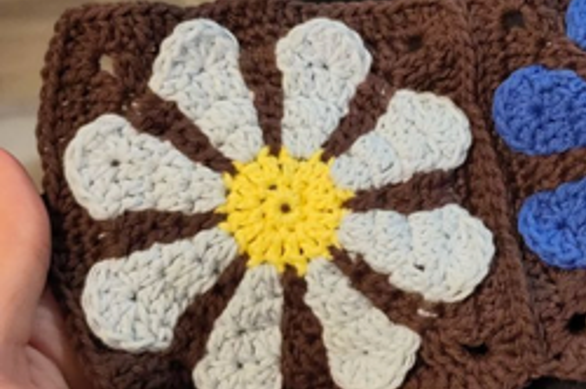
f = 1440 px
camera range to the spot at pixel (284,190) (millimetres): 341
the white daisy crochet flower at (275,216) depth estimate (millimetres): 341
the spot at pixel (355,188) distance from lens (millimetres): 342
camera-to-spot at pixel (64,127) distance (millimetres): 331
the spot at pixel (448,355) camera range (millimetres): 341
